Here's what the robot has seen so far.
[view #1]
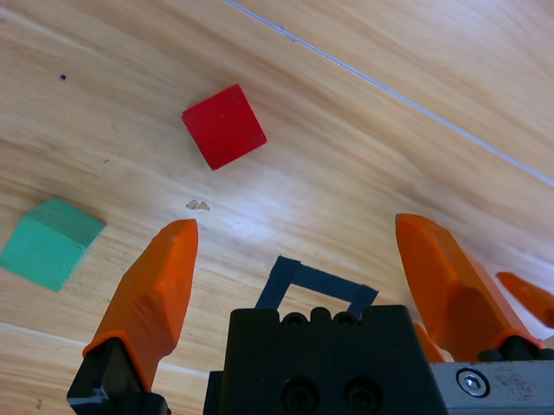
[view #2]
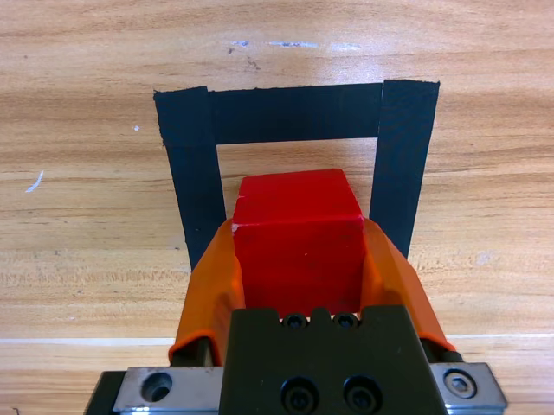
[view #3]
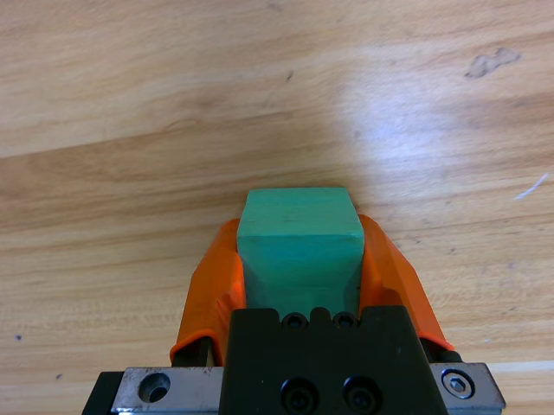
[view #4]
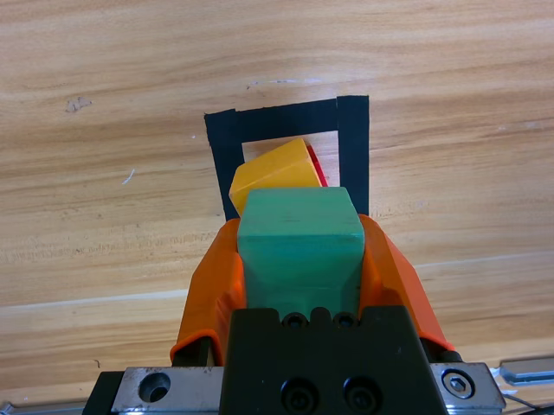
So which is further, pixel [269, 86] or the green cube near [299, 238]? pixel [269, 86]
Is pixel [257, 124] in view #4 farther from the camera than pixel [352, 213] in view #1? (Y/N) N
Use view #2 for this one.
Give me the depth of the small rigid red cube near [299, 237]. 10.7 cm
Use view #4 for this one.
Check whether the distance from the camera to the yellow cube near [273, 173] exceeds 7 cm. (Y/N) Y
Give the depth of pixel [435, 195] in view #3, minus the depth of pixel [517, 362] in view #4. -16.4 cm
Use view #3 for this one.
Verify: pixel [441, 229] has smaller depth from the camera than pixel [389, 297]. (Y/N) N
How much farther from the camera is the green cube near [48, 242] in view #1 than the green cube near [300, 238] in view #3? 10.4 cm
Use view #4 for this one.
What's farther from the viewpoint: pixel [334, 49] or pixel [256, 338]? pixel [334, 49]
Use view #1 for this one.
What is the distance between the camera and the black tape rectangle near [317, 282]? 29.8 cm
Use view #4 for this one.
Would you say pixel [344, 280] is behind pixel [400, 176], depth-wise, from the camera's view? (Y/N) N
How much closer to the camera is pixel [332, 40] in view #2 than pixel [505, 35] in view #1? 14.6 cm
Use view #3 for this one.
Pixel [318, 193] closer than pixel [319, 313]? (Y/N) N
